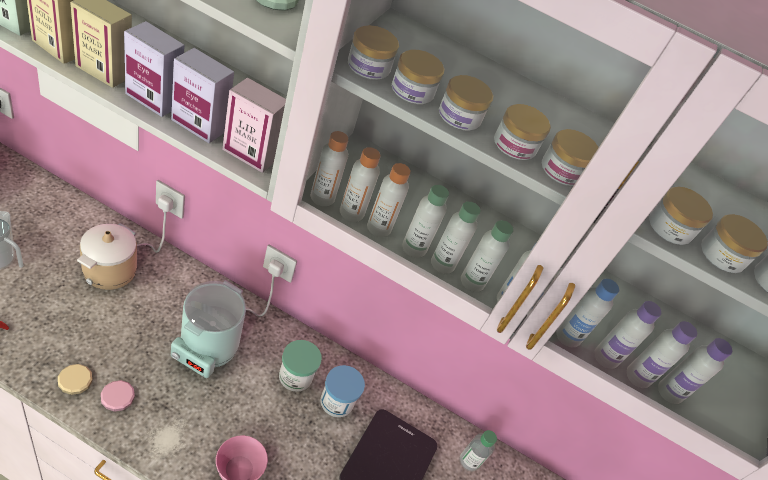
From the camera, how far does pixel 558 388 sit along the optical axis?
1.507m

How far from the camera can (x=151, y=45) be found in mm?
1115

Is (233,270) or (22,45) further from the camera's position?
(233,270)

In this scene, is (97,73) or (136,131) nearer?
(97,73)

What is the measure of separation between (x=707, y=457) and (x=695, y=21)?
2.186ft

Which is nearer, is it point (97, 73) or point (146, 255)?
point (97, 73)

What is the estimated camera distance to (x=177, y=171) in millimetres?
1647

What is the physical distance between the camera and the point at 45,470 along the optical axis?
71.75 inches

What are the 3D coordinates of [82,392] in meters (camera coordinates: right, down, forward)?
(-0.672, 0.340, 1.513)

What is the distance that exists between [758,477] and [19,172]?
73.18 inches

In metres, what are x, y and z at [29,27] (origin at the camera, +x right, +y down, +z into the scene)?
(-0.653, -0.392, 1.251)

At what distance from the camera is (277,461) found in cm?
152.7

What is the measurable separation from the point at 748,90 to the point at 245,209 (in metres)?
1.163

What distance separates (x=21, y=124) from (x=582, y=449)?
1.665m

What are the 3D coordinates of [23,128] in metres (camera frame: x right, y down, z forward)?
(-0.973, -0.301, 1.831)

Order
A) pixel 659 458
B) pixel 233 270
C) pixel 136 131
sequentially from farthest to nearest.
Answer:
pixel 233 270, pixel 136 131, pixel 659 458

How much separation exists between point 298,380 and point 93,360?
47.3 cm

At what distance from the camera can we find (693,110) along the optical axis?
0.731 m

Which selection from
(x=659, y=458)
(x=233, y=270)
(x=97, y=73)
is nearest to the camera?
(x=97, y=73)

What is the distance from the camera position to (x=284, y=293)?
5.751ft

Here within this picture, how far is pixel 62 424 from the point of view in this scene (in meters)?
1.462

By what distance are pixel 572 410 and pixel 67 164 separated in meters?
1.446

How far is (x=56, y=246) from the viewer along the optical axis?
1.743 m
